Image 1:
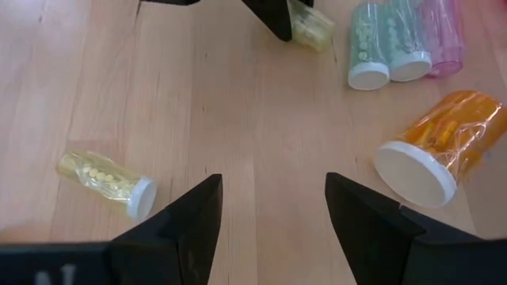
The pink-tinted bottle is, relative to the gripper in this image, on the right.
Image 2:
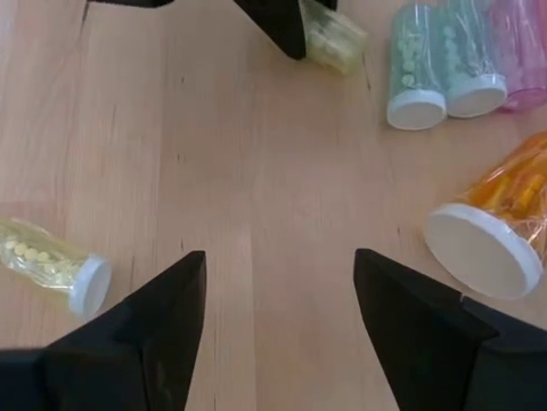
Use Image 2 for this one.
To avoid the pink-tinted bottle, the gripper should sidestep left.
